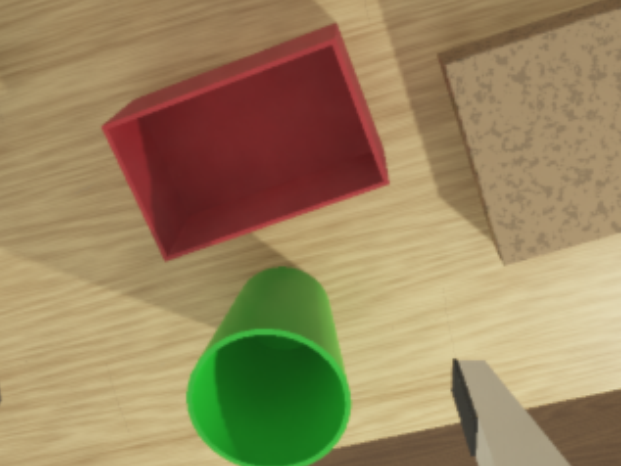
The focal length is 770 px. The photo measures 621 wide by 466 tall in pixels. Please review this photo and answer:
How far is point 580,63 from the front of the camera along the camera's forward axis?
1.257 ft

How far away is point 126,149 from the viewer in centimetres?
39.5

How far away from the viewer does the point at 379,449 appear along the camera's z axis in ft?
4.958

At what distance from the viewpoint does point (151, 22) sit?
16.46 inches

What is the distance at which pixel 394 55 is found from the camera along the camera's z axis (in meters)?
0.419

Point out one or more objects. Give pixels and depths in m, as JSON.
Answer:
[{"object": "cup", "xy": [273, 376], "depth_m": 0.467}, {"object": "bin", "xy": [249, 143], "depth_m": 0.440}, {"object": "box", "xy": [614, 114], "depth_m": 0.392}]

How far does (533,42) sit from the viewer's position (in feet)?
1.246

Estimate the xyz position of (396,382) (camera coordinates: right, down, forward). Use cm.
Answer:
(5.5, 9.4, 50.0)

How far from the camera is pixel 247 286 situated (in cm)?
45.6

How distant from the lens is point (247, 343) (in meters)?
0.479
